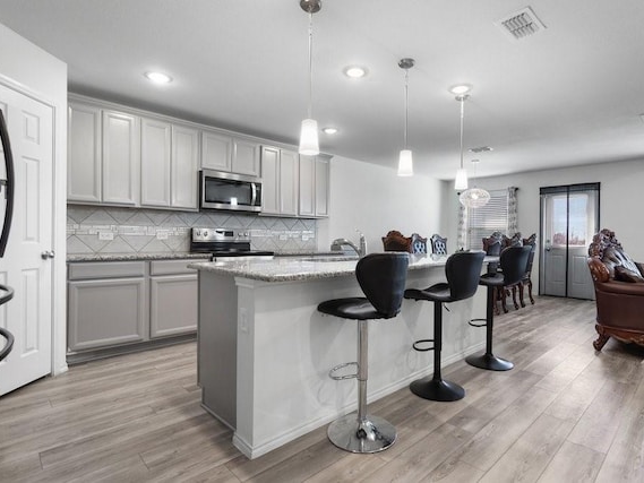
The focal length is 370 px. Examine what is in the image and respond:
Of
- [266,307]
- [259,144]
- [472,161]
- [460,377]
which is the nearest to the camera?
[266,307]

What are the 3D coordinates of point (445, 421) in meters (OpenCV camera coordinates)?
(0.75, 1.10, 2.21)

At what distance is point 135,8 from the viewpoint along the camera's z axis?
7.42ft

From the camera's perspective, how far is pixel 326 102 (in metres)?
3.71

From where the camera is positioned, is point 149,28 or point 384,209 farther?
point 384,209

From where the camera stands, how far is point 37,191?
9.40 ft

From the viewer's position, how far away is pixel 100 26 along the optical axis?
8.11 ft

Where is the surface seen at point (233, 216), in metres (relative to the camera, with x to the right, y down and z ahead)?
(-1.14, -0.33, 4.85)

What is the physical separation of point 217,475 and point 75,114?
3.29m

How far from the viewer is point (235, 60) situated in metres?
2.88

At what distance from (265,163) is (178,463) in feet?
11.9

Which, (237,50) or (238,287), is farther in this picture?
(237,50)

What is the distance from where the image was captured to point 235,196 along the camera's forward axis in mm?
4494

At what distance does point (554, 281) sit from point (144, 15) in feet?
24.8

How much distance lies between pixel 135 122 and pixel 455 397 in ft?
12.4

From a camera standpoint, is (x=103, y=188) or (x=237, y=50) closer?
(x=237, y=50)

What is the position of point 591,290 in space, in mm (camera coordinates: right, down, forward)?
(4871, 879, 6442)

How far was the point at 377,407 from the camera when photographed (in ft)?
7.89

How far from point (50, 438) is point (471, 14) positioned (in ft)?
11.3

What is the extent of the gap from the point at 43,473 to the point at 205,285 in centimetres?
114

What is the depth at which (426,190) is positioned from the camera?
802 centimetres

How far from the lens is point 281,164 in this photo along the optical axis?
498 cm

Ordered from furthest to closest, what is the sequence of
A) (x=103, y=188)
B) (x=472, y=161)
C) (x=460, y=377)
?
1. (x=472, y=161)
2. (x=103, y=188)
3. (x=460, y=377)
